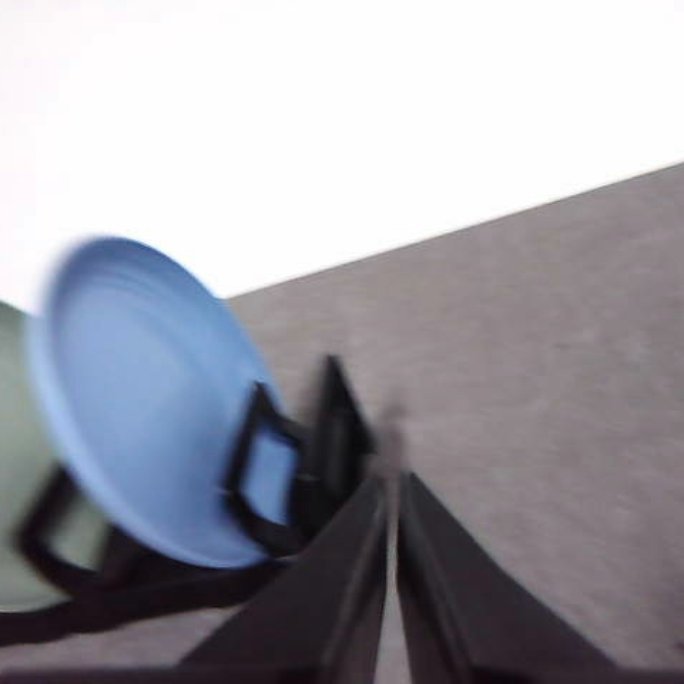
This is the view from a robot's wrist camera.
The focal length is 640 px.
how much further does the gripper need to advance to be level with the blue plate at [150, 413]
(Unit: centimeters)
~21.8 cm
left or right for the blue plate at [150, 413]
Left
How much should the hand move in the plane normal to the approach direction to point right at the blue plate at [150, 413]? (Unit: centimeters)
Left: 13.4 cm, then down: 9.7 cm
